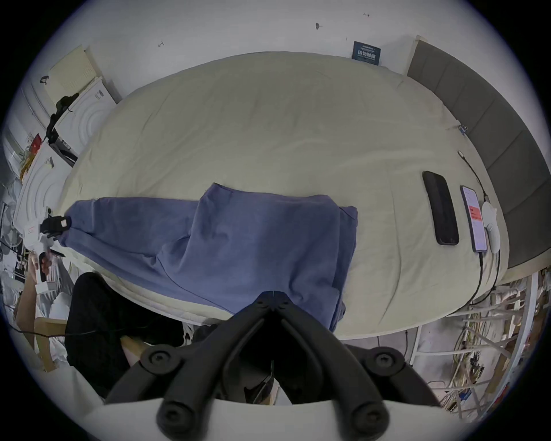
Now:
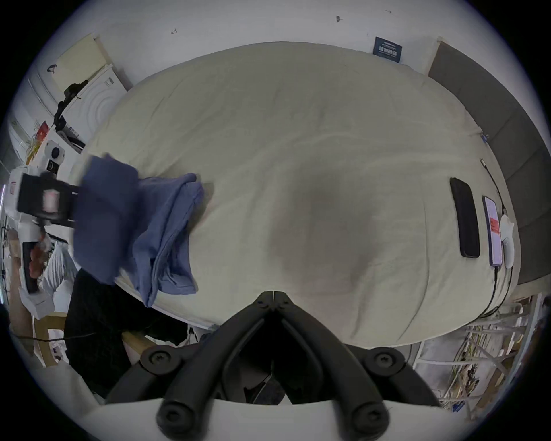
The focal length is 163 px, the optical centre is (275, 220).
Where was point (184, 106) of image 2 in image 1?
[171, 121]
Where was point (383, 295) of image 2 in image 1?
[359, 284]
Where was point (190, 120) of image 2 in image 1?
[177, 134]
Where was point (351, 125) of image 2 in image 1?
[324, 130]
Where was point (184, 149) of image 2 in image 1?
[173, 162]
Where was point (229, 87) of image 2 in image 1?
[212, 100]
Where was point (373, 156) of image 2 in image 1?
[344, 158]
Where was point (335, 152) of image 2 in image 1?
[307, 157]
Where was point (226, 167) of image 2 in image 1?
[211, 177]
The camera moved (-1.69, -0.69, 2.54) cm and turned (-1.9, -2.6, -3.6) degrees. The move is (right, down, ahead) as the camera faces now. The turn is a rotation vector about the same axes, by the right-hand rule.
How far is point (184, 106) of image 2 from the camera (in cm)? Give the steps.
Match in image 1: (171, 121)
Lens distortion: too large to triangulate
Estimated depth ≈ 29.5 cm
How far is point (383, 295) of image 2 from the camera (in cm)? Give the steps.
Match in image 1: (359, 284)
Lens distortion: too large to triangulate
Estimated depth ≈ 15.0 cm
